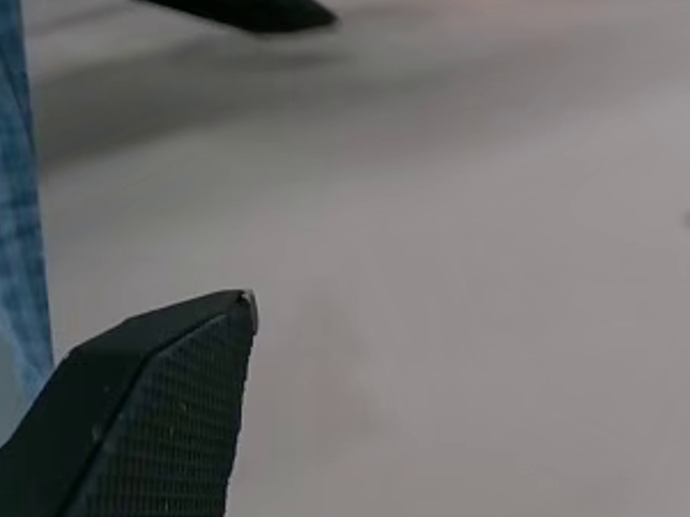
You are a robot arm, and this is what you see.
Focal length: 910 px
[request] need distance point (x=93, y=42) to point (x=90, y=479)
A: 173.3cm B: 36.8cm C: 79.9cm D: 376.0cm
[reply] B: 36.8cm
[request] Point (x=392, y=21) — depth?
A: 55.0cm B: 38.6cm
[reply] B: 38.6cm
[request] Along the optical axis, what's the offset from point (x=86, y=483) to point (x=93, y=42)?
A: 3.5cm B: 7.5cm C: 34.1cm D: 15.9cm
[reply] C: 34.1cm
